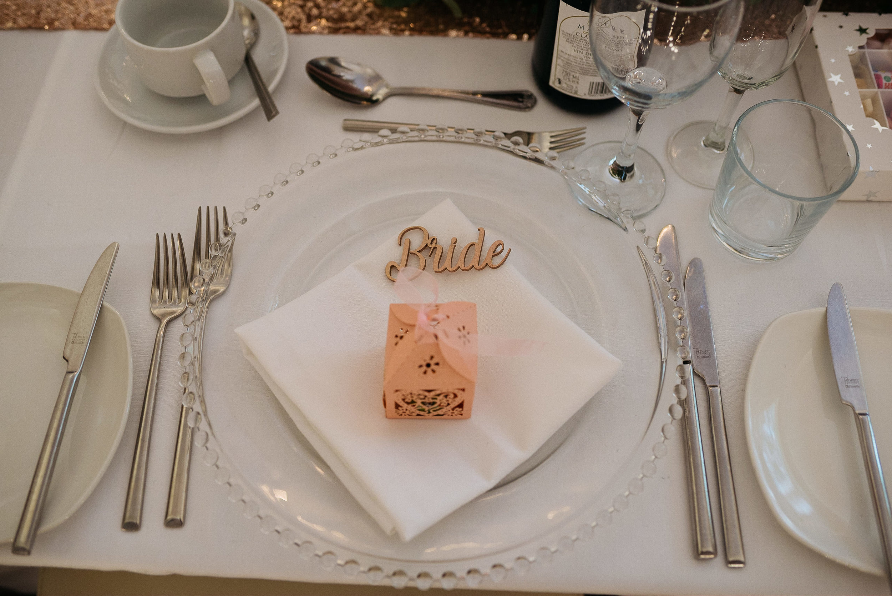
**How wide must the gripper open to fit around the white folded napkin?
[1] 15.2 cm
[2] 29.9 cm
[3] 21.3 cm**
[3] 21.3 cm

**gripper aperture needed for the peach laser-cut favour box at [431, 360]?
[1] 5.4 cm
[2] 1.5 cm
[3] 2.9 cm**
[1] 5.4 cm

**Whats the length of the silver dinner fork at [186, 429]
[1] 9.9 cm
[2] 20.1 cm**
[2] 20.1 cm

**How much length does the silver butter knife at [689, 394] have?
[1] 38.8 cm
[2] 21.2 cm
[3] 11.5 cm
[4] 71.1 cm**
[2] 21.2 cm

